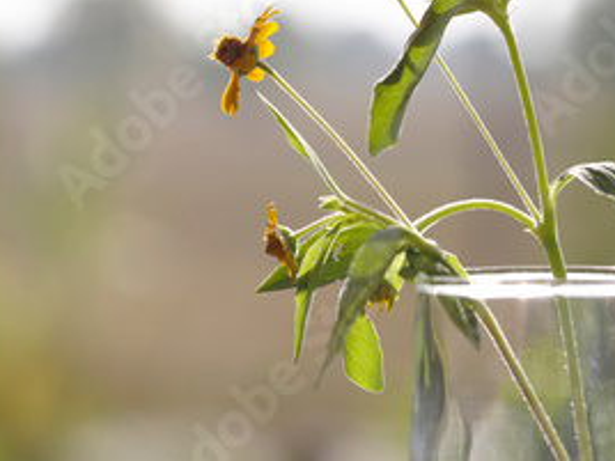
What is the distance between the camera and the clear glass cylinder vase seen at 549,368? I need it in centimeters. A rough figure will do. 41 centimeters
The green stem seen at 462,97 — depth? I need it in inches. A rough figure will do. 19 inches
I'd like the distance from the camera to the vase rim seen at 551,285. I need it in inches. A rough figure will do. 17 inches
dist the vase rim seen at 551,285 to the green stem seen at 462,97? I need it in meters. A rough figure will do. 0.08 meters
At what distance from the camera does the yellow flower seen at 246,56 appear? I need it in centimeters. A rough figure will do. 49 centimeters
